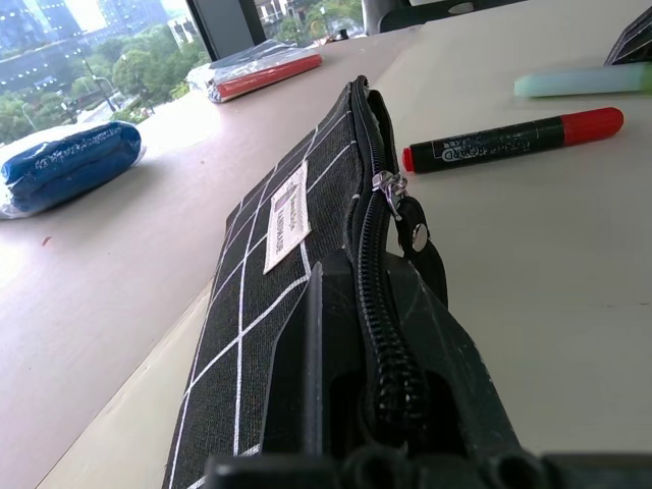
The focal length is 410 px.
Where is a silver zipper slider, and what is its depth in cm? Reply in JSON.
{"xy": [390, 183], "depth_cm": 10.7}
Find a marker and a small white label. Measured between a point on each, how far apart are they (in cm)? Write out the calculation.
Marker: at (560, 131), depth: about 22.6 cm
Small white label: at (288, 228), depth: about 15.9 cm
Gap across the image: about 15.8 cm
Depth gap = 22.6 - 15.9 = 6.7 cm
Total distance = sqrt(gap across the image^2 + depth gap^2) = sqrt(15.8^2 + 6.7^2) = 17.2 cm
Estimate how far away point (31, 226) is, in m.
0.393
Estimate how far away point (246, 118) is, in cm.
47.5
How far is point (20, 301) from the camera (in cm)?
28.2
